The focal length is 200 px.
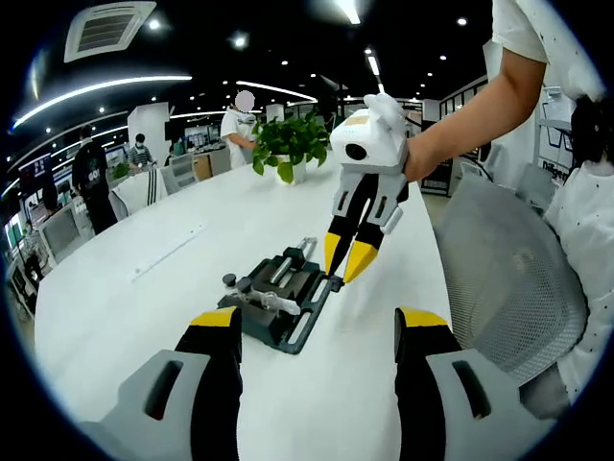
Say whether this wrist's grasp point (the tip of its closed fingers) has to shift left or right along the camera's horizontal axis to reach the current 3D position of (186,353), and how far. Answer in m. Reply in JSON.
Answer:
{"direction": "left", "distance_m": 0.054}

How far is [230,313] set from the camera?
9.4 centimetres

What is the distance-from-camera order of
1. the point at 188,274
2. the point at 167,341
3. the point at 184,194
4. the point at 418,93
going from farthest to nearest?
the point at 418,93
the point at 184,194
the point at 188,274
the point at 167,341

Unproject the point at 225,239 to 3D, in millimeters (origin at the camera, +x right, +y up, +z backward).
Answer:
(-213, -37, -458)

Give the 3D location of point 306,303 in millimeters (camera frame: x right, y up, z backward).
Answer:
(-11, -110, -269)

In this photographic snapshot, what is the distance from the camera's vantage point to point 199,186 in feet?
3.389

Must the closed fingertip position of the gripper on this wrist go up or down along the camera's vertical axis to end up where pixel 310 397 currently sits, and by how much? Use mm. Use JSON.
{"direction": "down", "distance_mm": 116}

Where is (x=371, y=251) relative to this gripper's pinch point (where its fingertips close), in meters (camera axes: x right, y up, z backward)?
(0.055, 0.031, -0.085)

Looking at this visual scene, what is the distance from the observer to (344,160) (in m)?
0.222

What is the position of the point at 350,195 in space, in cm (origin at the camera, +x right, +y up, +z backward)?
(4.3, 3.4, -23.6)

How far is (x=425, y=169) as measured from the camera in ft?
0.733

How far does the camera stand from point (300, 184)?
843mm

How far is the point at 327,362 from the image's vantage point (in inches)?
7.42

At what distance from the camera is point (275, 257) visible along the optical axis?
1.130 feet

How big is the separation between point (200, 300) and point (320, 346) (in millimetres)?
207

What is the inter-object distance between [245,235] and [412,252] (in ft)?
1.237

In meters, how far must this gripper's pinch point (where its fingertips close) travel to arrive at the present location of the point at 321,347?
0.127

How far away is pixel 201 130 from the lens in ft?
16.791

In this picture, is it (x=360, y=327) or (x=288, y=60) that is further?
(x=288, y=60)

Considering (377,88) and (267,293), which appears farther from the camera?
(377,88)

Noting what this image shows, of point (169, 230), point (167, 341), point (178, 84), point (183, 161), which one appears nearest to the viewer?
point (167, 341)

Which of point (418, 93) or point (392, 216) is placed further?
point (418, 93)

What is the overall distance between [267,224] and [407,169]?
39.0 centimetres

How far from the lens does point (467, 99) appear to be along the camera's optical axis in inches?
134.00

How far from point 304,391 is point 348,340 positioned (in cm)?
8.4

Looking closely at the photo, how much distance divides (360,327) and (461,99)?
20.811ft

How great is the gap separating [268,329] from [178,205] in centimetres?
81.8
